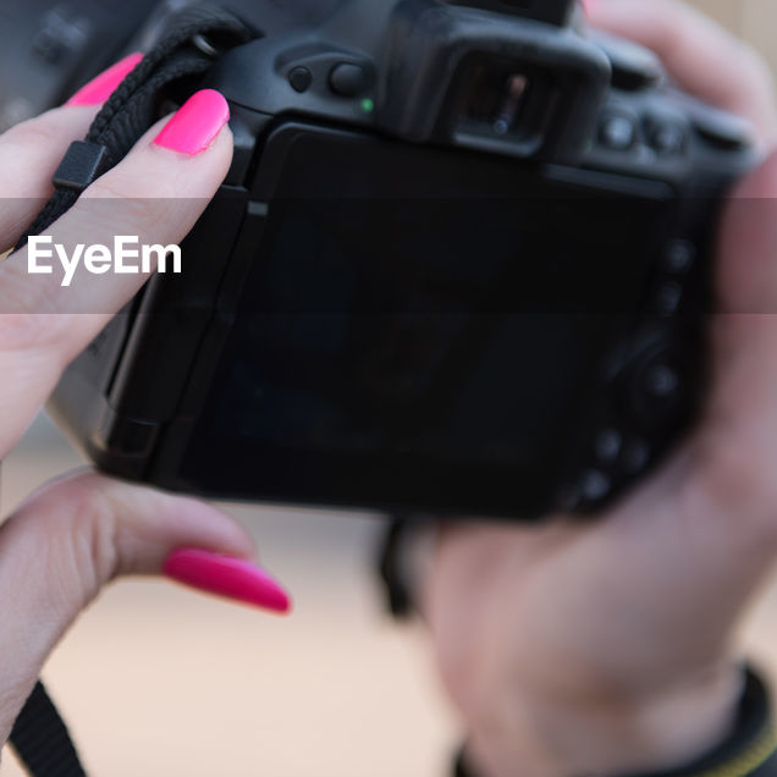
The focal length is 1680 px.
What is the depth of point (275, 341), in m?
0.23
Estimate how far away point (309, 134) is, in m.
0.22
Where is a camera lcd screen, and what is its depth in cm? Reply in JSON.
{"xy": [422, 313], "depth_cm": 24.4}
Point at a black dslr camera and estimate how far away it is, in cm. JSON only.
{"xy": [353, 181], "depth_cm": 22.9}
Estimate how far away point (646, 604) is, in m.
0.29
